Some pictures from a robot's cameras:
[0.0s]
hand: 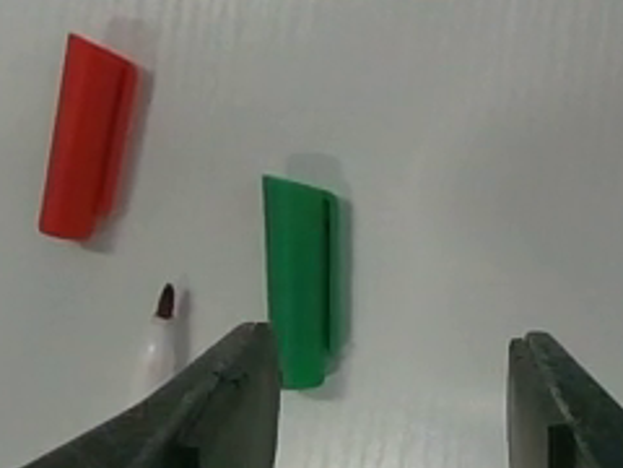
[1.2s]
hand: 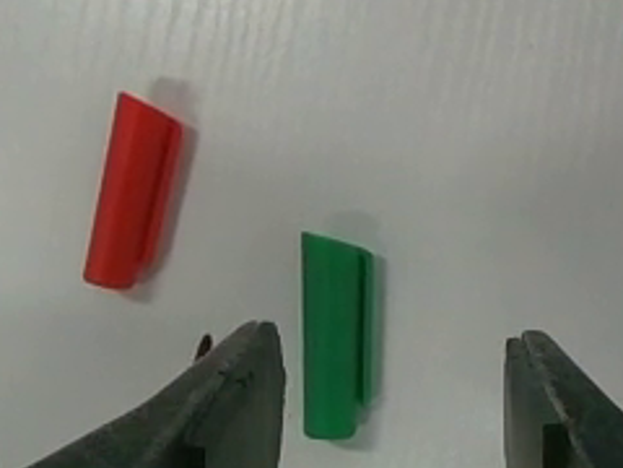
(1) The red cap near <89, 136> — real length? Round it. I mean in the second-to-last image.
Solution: 4 centimeters
